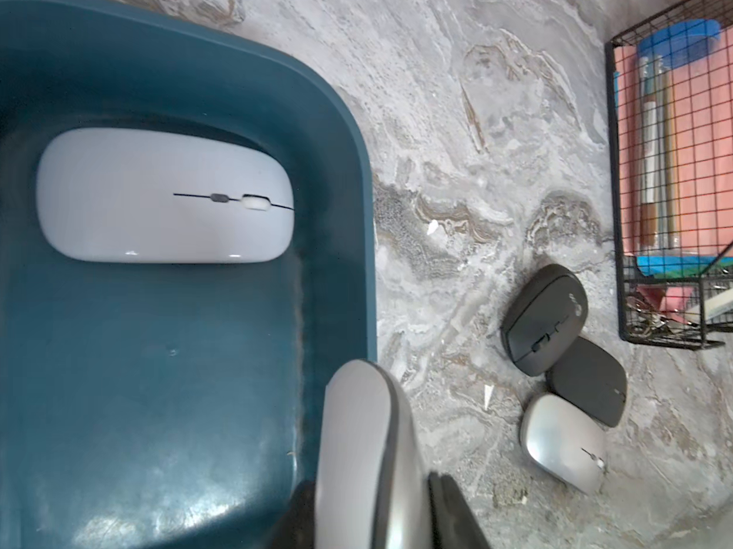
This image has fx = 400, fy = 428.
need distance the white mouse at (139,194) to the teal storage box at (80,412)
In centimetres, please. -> 9.6 cm or so.
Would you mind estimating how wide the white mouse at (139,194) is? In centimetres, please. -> It measures about 5.5 cm.
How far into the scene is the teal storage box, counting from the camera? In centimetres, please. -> Estimated at 17.8 cm.
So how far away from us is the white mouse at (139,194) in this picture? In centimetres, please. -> About 17.4 cm.
